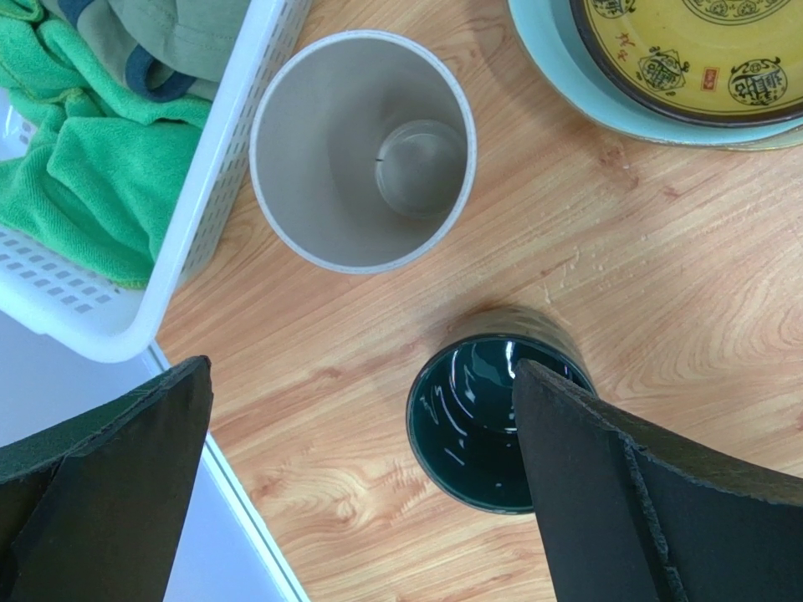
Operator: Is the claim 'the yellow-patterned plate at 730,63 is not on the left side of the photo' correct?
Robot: Yes
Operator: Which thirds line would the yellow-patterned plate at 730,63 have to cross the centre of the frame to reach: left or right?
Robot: Left
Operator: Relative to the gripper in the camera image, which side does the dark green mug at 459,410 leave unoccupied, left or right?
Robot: Left
